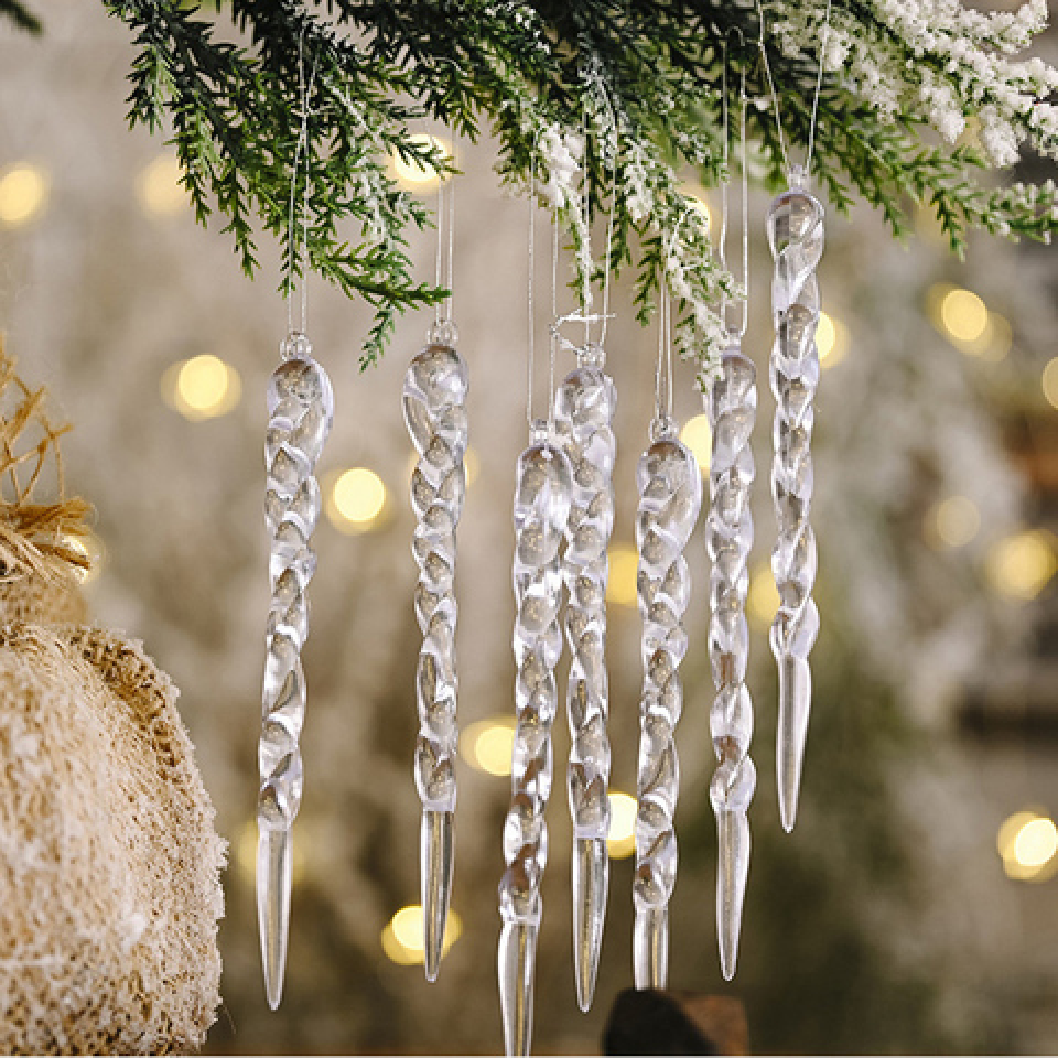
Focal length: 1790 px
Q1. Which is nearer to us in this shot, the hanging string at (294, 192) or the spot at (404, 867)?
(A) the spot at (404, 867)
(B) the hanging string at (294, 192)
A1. (B)

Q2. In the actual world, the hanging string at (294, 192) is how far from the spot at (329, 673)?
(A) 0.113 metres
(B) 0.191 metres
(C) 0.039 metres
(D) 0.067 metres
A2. (B)

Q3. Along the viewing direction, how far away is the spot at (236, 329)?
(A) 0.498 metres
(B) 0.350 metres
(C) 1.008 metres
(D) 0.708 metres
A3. (A)

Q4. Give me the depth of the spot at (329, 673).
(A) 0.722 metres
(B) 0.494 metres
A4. (B)

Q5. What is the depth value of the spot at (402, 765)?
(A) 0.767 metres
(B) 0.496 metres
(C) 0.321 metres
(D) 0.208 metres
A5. (B)

